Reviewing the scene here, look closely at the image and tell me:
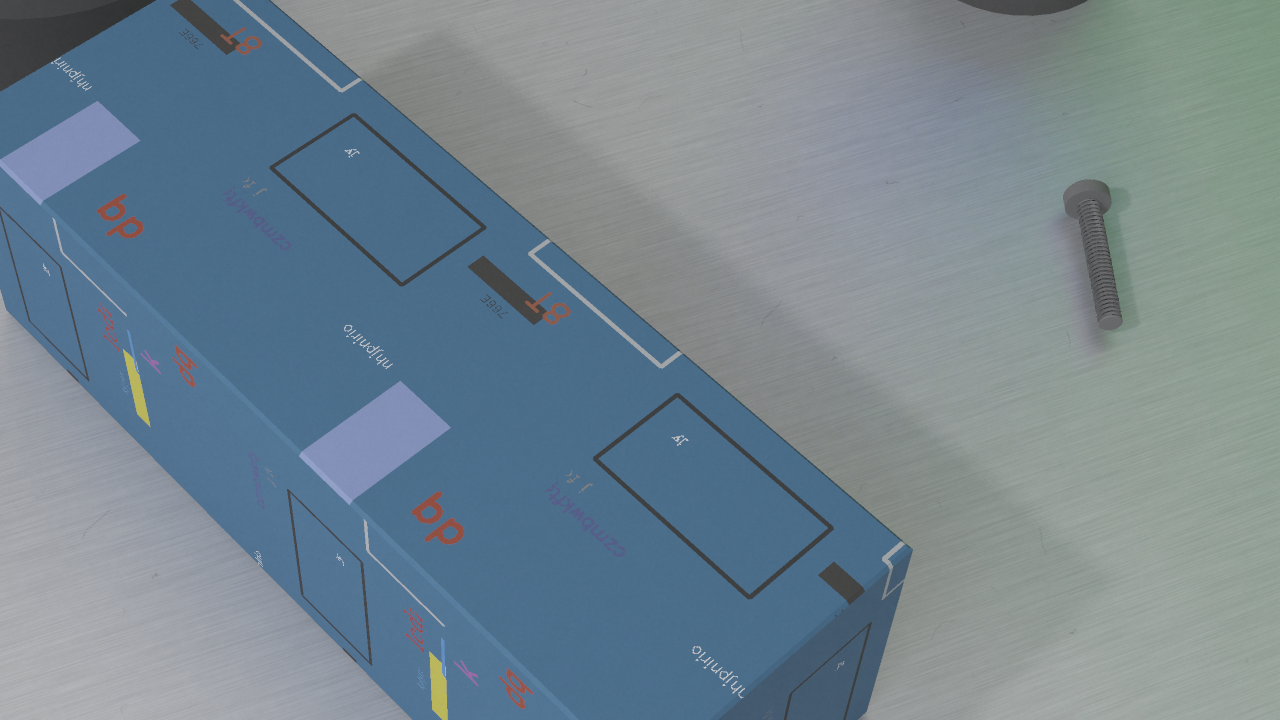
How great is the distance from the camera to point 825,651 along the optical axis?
1.410 ft

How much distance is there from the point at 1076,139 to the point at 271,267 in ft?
0.73

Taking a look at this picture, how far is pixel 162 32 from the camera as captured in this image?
1.625 feet

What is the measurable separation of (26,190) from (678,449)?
0.477 feet

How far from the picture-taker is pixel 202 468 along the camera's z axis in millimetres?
486

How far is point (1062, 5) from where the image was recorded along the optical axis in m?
0.61

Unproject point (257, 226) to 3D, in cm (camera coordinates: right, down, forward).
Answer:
(-7.8, -2.7, 46.5)

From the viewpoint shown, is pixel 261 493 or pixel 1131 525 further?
pixel 1131 525

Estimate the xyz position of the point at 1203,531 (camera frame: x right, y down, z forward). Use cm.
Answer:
(12.6, 3.8, 51.4)

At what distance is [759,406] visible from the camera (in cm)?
52.8

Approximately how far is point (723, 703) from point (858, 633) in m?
0.04

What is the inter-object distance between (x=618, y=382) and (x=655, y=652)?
6.0 centimetres

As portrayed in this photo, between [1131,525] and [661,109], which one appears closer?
[1131,525]

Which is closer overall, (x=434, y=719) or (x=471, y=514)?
(x=471, y=514)

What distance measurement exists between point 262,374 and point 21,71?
157mm

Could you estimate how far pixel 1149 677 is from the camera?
1.614 ft

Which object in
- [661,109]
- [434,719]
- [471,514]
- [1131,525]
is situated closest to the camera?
[471,514]

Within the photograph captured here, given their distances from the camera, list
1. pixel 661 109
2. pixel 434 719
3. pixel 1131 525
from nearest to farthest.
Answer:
pixel 434 719, pixel 1131 525, pixel 661 109

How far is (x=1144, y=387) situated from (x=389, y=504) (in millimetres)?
198

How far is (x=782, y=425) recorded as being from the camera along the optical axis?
1.723 feet

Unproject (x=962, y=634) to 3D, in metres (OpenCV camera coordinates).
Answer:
(0.070, 0.059, 0.496)

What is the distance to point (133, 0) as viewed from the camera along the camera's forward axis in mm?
553

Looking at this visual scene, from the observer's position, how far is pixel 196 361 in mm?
448
